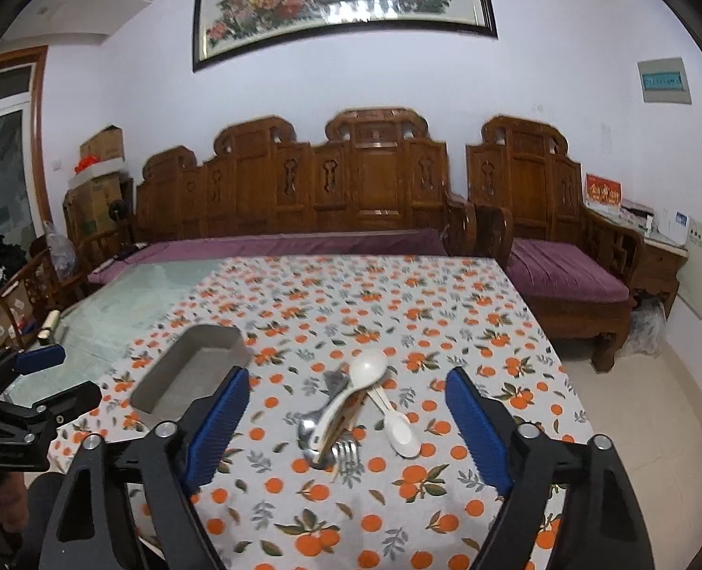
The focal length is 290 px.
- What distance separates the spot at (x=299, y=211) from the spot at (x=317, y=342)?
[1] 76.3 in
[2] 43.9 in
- 2
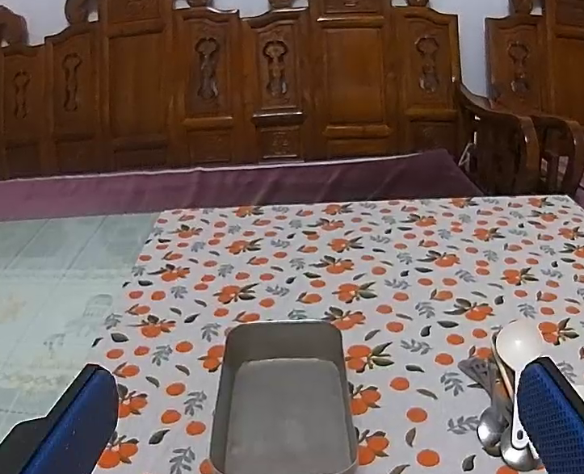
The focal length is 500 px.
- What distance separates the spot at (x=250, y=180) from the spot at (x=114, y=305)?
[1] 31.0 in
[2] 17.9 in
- 1
